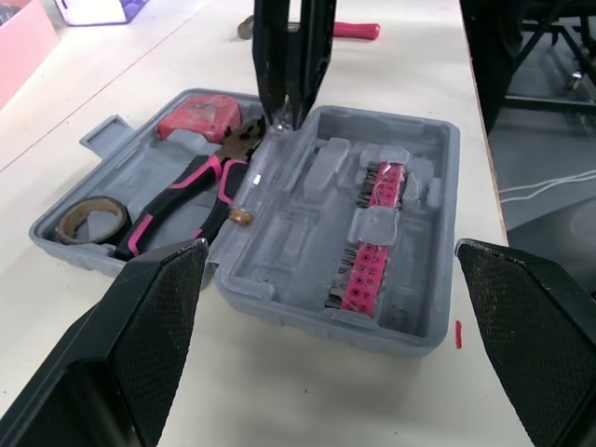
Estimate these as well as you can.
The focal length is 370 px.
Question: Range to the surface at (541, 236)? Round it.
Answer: 36 cm.

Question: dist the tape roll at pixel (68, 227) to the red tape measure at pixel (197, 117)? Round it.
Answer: 13 cm.

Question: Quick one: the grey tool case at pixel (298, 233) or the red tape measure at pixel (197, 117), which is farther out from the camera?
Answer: The red tape measure.

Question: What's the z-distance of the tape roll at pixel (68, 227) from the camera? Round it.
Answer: 23 cm.

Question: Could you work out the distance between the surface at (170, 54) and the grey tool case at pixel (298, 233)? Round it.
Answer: 34 cm.

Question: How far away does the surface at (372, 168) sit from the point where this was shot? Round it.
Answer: 26 cm.

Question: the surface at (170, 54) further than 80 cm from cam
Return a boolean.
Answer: False

